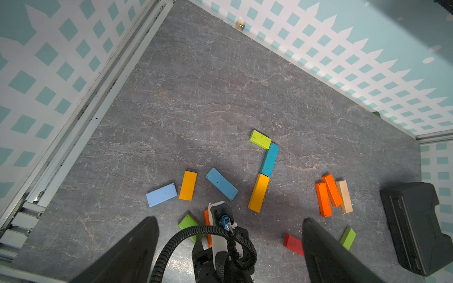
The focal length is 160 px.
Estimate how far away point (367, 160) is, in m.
0.578
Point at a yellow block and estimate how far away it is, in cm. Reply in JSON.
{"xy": [257, 198], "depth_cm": 41.3}
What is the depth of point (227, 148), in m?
0.431
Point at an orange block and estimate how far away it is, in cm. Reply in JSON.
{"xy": [332, 190], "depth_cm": 48.5}
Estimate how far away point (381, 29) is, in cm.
43.7
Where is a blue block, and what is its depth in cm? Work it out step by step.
Pixel: (214, 177)
Edge pixels: (209, 171), (235, 196)
Span in pixels = √((235 − 209)² + (196 − 171)²) = 36 px
Real span ≈ 8.7 cm
Depth = focal length × real span ÷ span in pixels = 160 × 8.7 ÷ 36 = 38.7 cm
